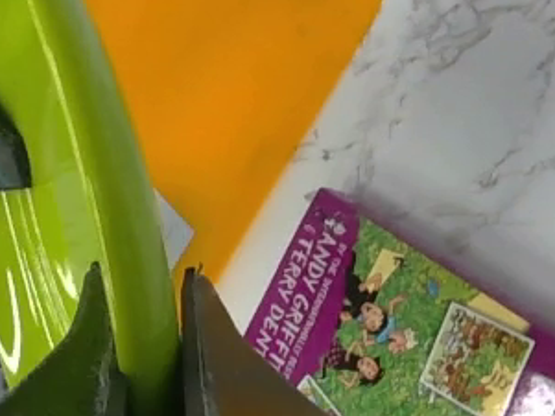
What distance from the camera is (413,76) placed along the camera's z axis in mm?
383

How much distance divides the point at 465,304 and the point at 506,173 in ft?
0.21

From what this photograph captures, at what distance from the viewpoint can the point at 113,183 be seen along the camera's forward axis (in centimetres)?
9.9

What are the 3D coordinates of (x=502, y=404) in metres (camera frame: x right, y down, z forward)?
(0.088, 0.077, 0.302)

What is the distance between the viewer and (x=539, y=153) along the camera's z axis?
333mm

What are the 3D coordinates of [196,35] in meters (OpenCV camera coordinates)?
(-0.058, -0.122, 0.506)

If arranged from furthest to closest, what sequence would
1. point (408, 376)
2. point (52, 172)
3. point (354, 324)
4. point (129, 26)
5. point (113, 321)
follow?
1. point (129, 26)
2. point (354, 324)
3. point (408, 376)
4. point (52, 172)
5. point (113, 321)

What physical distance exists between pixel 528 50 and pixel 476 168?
0.189ft

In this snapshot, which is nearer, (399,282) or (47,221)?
(47,221)

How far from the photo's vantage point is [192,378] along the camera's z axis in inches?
3.61

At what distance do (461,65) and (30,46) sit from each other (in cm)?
25.2

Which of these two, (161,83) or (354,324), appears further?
(161,83)

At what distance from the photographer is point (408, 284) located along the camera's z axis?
33.9cm

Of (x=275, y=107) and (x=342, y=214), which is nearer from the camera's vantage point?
(x=342, y=214)

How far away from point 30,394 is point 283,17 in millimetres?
397

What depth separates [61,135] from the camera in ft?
0.55

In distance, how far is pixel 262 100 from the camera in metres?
0.45

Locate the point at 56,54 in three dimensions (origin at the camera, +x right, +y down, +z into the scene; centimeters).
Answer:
(-3.2, -2.3, 10.2)

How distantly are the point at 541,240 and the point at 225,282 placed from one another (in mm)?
191

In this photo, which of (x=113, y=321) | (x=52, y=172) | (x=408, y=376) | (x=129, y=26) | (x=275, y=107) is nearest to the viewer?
(x=113, y=321)

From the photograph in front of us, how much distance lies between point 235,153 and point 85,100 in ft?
1.18

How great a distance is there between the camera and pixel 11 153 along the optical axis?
0.18m

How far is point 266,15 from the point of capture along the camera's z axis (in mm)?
462
